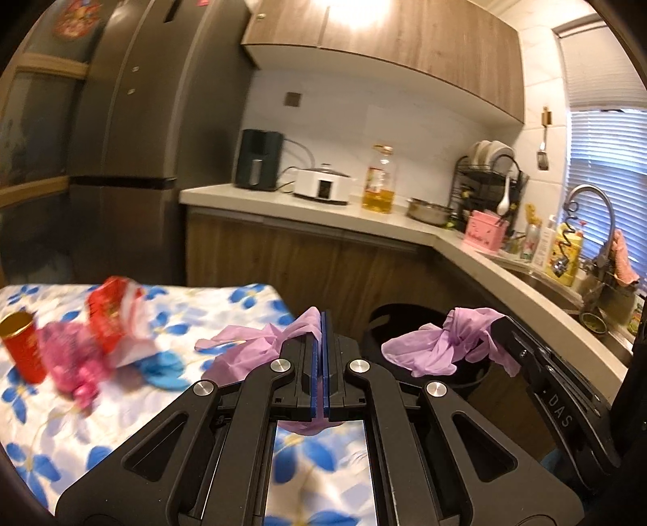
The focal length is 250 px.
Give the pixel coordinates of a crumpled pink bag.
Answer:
[77, 360]

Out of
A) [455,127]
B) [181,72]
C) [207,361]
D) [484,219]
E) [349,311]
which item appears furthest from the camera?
[455,127]

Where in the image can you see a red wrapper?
(113, 320)

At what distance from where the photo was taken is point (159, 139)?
62.5cm

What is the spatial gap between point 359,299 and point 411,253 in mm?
267

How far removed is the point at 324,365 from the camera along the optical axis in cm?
8.5

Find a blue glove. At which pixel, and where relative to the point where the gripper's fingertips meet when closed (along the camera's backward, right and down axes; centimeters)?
(166, 364), offset (-11.6, -19.6, 10.1)

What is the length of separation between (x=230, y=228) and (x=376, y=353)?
28.85 inches

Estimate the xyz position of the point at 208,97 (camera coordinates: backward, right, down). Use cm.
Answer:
(-76.3, -45.3, -64.7)

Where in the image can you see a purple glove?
(247, 350)

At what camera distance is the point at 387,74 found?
3.102 feet

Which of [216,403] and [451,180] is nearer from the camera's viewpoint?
[216,403]

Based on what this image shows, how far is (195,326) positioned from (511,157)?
1.426 metres

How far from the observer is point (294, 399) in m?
0.068

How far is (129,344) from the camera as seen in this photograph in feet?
0.633

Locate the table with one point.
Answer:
(134,409)

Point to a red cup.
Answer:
(22, 348)

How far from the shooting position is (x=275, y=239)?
2.865 feet

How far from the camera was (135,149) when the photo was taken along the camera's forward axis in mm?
626

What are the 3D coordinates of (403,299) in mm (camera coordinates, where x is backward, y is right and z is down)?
(-949, 332, 166)

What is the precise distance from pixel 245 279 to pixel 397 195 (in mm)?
954

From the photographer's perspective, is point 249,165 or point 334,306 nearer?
point 334,306

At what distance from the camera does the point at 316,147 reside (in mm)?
1262
